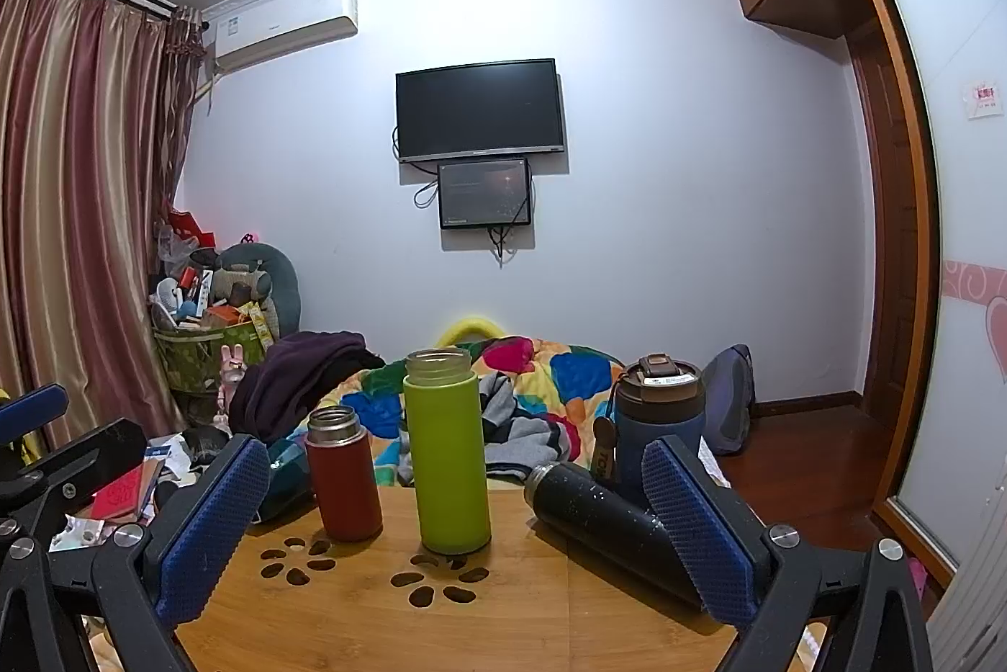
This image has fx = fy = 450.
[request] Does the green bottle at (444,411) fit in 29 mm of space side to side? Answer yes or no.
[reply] no
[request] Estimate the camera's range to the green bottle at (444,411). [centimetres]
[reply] 34.0 cm
